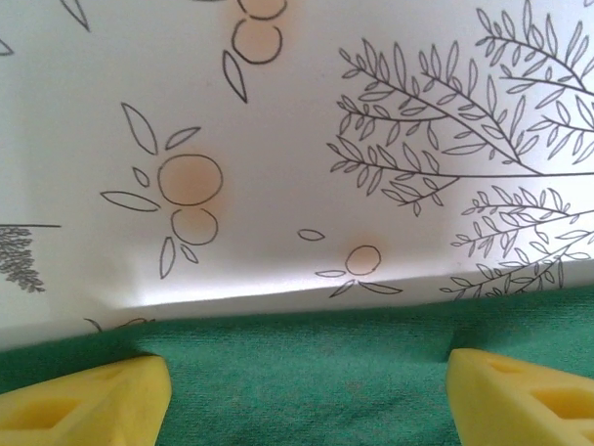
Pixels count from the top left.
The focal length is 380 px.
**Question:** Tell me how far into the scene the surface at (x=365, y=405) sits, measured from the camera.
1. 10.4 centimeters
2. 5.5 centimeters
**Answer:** 1

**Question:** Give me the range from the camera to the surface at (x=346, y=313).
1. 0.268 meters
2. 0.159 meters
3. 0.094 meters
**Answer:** 3

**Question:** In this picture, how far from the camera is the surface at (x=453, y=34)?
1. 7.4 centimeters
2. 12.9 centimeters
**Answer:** 1

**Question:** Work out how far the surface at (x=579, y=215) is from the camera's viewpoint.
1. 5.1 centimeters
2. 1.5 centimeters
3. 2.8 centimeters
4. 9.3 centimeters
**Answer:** 4

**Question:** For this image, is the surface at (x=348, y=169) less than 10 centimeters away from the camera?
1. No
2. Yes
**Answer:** 2

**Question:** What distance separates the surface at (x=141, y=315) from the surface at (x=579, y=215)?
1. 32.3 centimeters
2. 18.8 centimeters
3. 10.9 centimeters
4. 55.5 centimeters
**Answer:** 3

